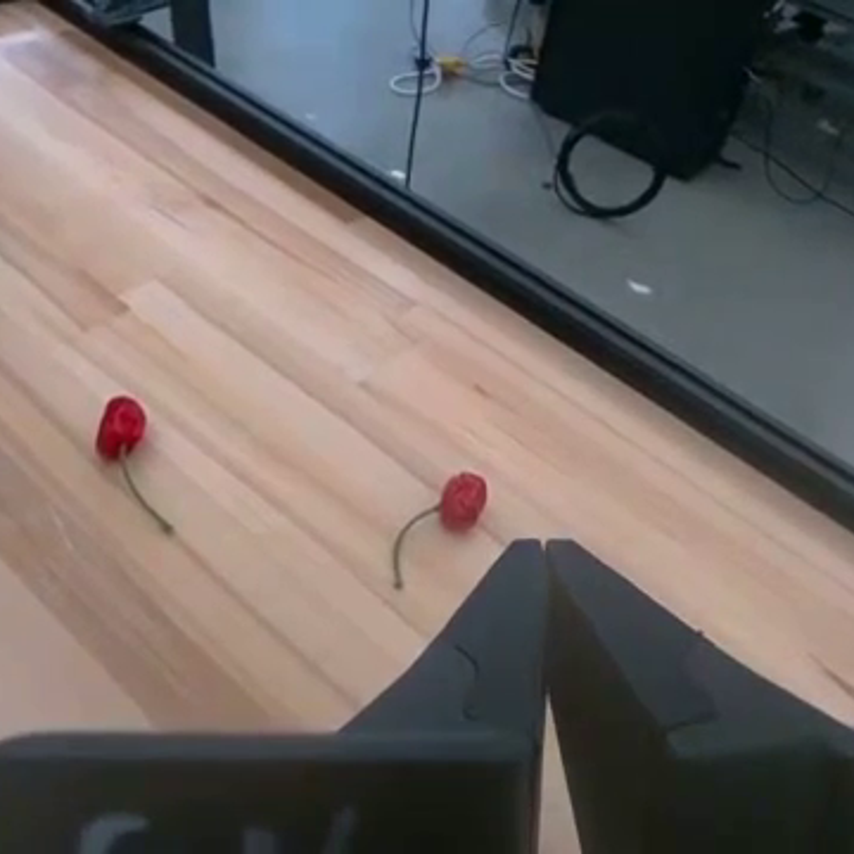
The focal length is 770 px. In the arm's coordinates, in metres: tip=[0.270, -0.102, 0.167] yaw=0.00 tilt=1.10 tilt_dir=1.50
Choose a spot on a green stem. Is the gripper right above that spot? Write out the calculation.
Green stem: pixel (145, 506)
Where the gripper would land: below the image
Offset right in the image ≈ -0.123 m
Offset up in the image ≈ 0.125 m
Image right, in the arm's axes = (cos(yaw), sin(yaw)) = (cos(0.00), sin(0.00)) = (1.000, 0.000)
Image up, in the arm's axes = (-sin(yaw), cos(yaw)) = (0.000, 1.000)
Move = offset right × image right + offset up × image up = -0.123 × (1.000, 0.000) + 0.125 × (0.000, 1.000) = (-0.123, 0.125) m
Target = tip + move = (0.270, -0.102) + (-0.123, 0.125) = (0.147, 0.023) m
Length of the move = √((-0.123)² + 0.125²) = 0.175 m
Lined up (within 0.02 m)? 0.175 ≥ 0.02, so no
